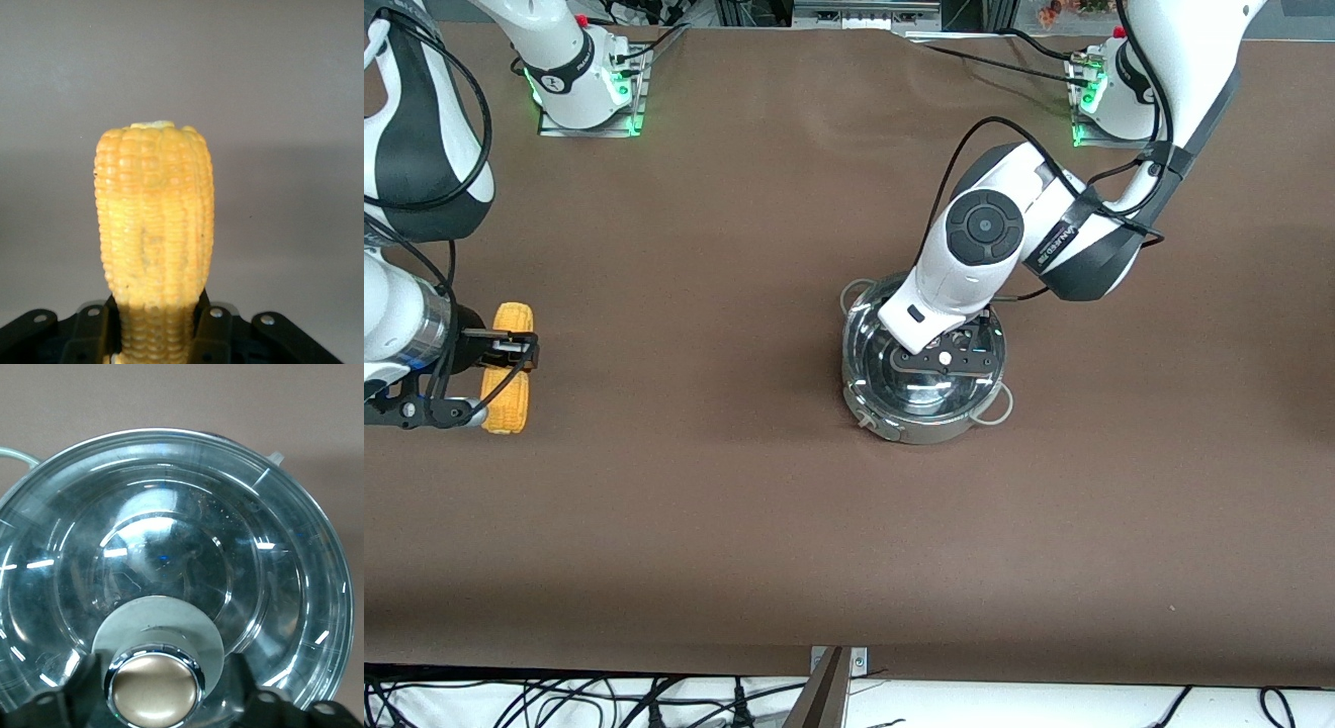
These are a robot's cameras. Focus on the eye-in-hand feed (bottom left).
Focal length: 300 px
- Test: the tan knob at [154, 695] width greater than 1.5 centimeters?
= Yes
